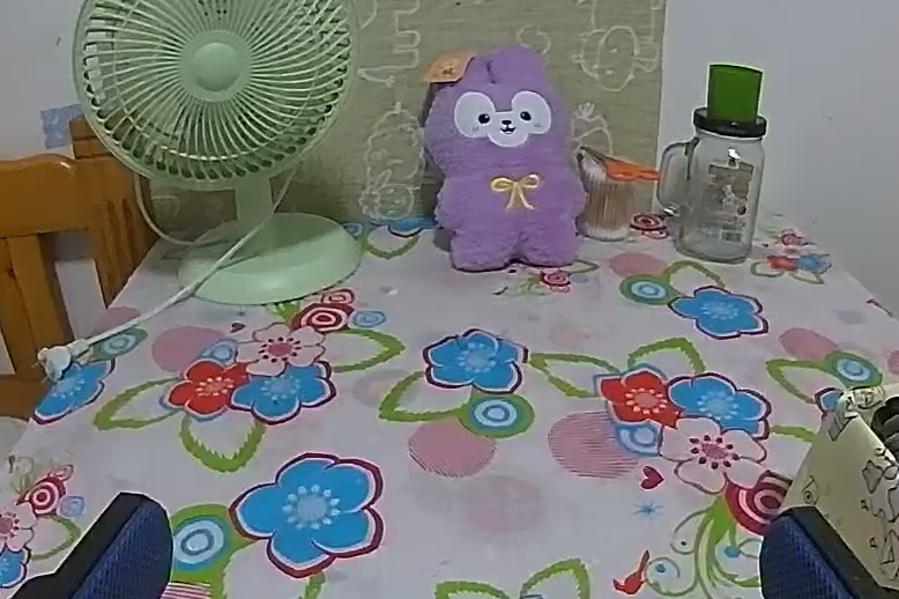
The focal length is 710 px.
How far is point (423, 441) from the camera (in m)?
0.431
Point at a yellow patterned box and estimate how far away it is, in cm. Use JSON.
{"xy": [848, 478], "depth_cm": 28.0}
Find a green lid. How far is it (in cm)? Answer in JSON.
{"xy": [733, 96], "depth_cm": 60.9}
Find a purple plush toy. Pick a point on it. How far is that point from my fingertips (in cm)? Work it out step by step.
Where the fingertips would meet: pixel (461, 482), depth ≈ 13.1 cm
Purple plush toy: pixel (496, 133), depth ≈ 63.8 cm
Forward = object depth - fingertip depth = 63.8 - 13.1 = 50.7 cm
Right of the fingertips ≈ 3.0 cm
Down from the fingertips ≈ -18.4 cm
Distance = √(forward² + right² + down²) = √(50.7² + 3.0² + (-18.4)²) = 54.0 cm
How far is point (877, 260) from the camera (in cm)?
85.7
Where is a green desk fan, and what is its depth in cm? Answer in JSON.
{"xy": [213, 34], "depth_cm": 45.1}
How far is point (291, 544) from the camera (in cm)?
35.3
